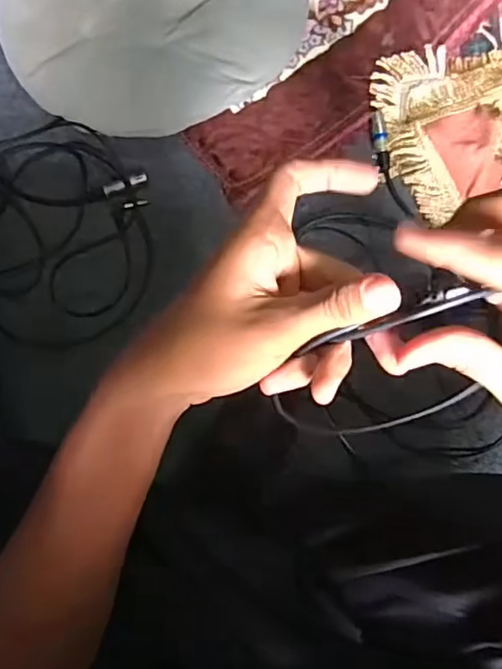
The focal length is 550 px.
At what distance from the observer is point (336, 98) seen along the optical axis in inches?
26.39

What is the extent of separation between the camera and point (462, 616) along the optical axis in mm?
424

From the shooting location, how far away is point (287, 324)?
0.245m

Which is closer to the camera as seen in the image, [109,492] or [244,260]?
[244,260]

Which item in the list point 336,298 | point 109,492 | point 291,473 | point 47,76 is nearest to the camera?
point 336,298

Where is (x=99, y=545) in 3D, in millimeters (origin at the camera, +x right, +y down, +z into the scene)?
(-84, 118, 310)

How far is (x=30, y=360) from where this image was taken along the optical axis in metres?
0.642

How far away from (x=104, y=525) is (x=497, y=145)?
603 mm

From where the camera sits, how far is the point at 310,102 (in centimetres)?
67.1

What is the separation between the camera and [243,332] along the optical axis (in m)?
0.248

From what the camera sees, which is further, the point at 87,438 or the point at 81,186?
the point at 81,186

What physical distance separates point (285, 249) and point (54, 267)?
0.493m

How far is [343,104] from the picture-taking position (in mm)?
669

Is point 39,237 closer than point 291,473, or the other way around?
point 291,473

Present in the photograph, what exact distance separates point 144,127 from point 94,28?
127mm

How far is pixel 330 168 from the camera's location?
27.6cm

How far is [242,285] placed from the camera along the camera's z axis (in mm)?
248

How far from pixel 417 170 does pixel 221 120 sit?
246 millimetres

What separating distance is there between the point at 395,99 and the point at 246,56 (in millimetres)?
189

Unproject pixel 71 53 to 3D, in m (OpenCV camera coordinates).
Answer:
(-0.219, -0.343, 0.668)

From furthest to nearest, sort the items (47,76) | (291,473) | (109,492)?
(47,76) → (291,473) → (109,492)

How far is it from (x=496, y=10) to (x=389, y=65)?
0.466 ft

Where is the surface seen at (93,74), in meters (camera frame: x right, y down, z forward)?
(-0.192, -0.319, 0.671)
